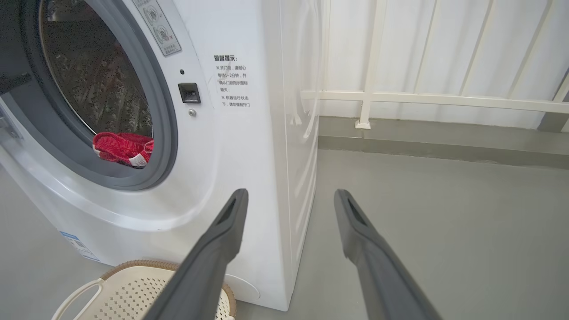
How far is the white railing located at (444, 102) to the spot at (438, 241)? [centimetres] Number only. 60.9
How far is the spot at (141, 287) to the spot at (428, 174)? [centimetres] Number only. 93.4
How far is the spot at (243, 53) to the spot at (221, 56)? [centimetres] Number only. 2.1
How far is the spot at (492, 131) to the spot at (225, 145)? [centimetres] Number only. 122.4
Estimate depth: the white railing located at (444, 102). [centimetres] Number only. 88.2
From this vantage point, how far off is the spot at (492, 131)? [centimetres] Number only. 93.8
Judging by depth only, is the spot at (141, 287) nearer to the viewer than the spot at (221, 56)? No
What is the distance between the camera and the spot at (438, 241)? [centimetres] Number only. 56.7
